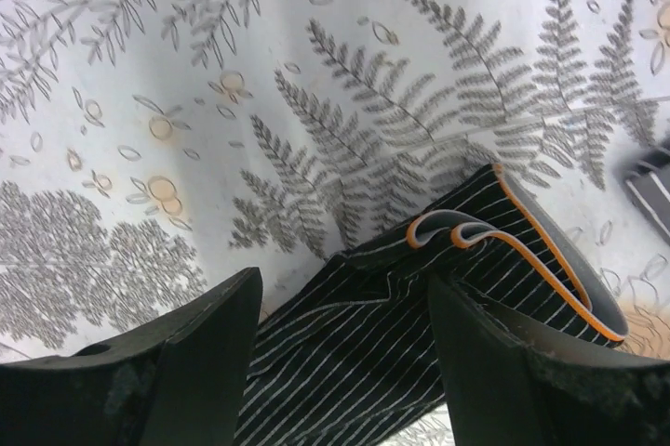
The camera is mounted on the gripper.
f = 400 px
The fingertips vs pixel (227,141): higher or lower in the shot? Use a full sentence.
In the shot, the fingertips appear lower than pixel (227,141).
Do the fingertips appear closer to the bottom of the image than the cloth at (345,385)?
No.
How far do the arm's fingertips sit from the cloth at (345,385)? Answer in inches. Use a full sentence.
Measured at the fingertips, my distance to the cloth at (345,385) is 2.0in.
